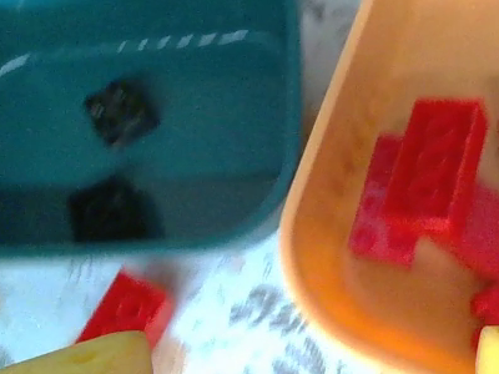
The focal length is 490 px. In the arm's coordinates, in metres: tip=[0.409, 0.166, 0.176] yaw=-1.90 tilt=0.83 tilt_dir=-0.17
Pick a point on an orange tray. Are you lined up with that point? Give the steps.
Orange tray: pixel (344, 182)
Going straight down, the gripper lands at: (359, 357)
Gap right in the image ~ -0.006 m
Gap up in the image ~ 0.087 m
Image right, in the arm's axes = (cos(yaw), sin(yaw)) = (cos(-1.90), sin(-1.90)) = (-0.323, -0.946)
Image up, in the arm's axes = (-sin(yaw), cos(yaw)) = (0.946, -0.323)
Move = gap right * image right + gap up * image up = -0.006 * (-0.323, -0.946) + 0.087 * (0.946, -0.323) = (0.084, -0.022) m
Target = tip + move = (0.409, 0.166) + (0.084, -0.022) = (0.493, 0.144) m
Length of the move = sqrt(0.084**2 + (-0.022)**2) = 0.087 m
Lined up (within 0.02 m)? 0.087 >= 0.02, so no
